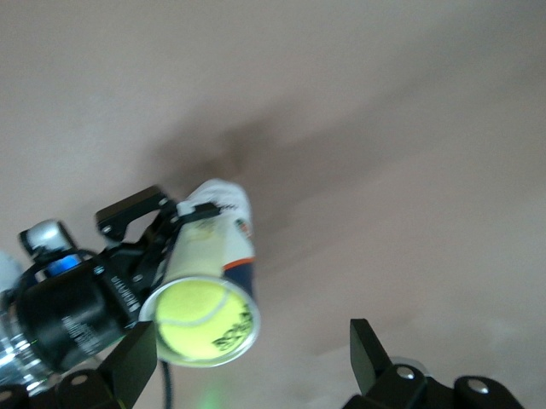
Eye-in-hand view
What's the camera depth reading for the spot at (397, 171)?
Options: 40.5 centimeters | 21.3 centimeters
40.5 centimeters

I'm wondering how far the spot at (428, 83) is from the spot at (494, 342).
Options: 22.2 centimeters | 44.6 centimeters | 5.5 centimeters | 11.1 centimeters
44.6 centimeters

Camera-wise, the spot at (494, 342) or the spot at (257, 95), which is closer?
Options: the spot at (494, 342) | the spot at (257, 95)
the spot at (257, 95)

